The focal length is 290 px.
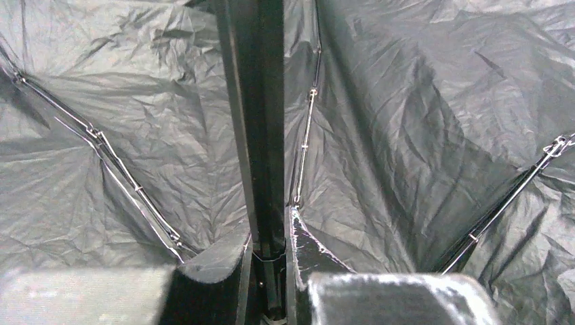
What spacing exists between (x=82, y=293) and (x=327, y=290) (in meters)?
0.03

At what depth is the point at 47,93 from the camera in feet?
1.27

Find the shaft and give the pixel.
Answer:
(258, 101)

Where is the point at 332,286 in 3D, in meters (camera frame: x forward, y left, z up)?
(0.033, -0.005, -0.014)

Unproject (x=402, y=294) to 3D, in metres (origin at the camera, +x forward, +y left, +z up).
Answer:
(0.032, -0.012, -0.014)

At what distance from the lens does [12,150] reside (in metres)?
0.37

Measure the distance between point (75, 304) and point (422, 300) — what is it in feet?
0.12

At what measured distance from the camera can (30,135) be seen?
0.38m

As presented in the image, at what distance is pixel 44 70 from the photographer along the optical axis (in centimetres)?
38.4

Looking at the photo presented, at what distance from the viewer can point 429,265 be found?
31.4 centimetres

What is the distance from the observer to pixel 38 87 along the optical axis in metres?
0.38

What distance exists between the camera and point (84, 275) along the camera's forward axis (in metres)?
0.03

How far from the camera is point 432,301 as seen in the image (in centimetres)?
3.1
